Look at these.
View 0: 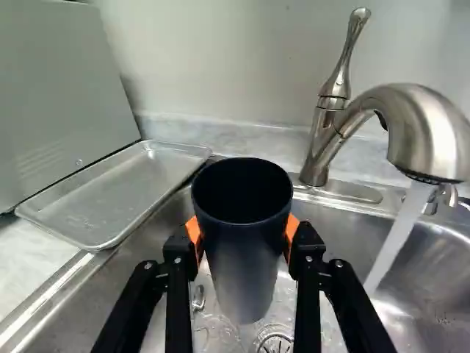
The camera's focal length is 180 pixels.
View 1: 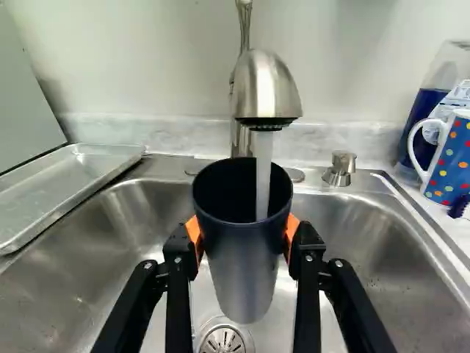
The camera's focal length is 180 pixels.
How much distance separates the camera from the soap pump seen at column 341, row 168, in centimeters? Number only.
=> 33.3
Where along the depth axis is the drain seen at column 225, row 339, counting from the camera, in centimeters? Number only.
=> 32.3
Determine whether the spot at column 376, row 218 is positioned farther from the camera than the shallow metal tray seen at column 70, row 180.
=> no
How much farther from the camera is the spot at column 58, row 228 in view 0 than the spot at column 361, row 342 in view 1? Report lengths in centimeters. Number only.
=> 19.7
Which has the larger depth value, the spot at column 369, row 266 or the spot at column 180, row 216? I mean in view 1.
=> spot at column 180, row 216
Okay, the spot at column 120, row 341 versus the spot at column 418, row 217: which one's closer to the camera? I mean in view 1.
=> spot at column 120, row 341
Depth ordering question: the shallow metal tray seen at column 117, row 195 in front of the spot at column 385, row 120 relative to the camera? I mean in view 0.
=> no
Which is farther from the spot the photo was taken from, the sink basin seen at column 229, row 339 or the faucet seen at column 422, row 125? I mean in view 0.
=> sink basin
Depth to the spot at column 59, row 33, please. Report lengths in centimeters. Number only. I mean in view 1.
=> 37.3
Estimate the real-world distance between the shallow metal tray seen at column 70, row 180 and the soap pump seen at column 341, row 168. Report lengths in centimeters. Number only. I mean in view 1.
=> 55.1
